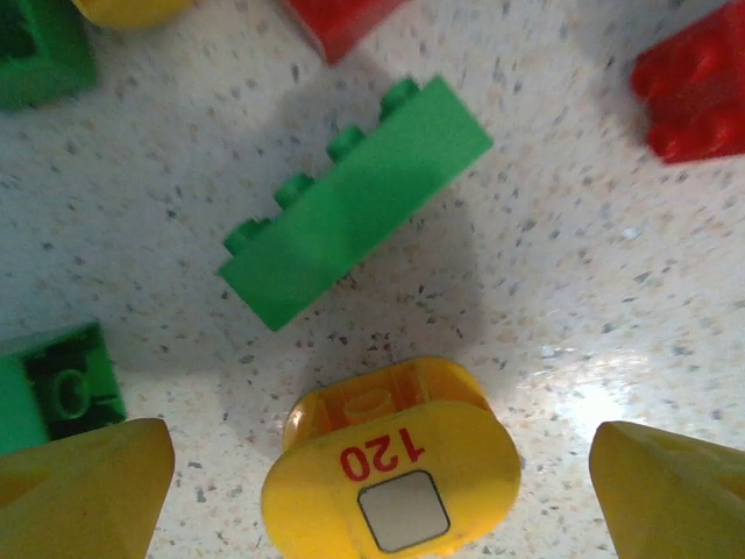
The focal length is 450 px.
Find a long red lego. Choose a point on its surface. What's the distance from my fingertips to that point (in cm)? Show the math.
Where the fingertips would meet: at (378, 445), depth ~ 9.3 cm
Long red lego: at (689, 78), depth ~ 10.2 cm
Ahead = object depth - fingertip depth = 10.2 - 9.3 = 0.9 cm
Right of the fingertips ~ 7.1 cm
Down from the fingertips ~ -8.0 cm
Straight-line distance = sqrt(ahead**2 + right**2 + down**2) = sqrt(0.9**2 + 7.1**2 + (-8.0)**2) = 10.7 cm
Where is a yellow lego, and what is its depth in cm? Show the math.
Position in the image: (397, 466)
Opposite edges: (262, 510), (507, 432)
Size in pixels = sqrt((507 - 262)**2 + (510 - 432)**2) = 257 px
Real size ~ 6.0 cm
Distance from the camera = focal length * real size / size in pixels = 450 * 6.0 / 257 = 10.5 cm
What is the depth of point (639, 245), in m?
0.13
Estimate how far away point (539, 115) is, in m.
0.12
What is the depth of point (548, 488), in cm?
14.0
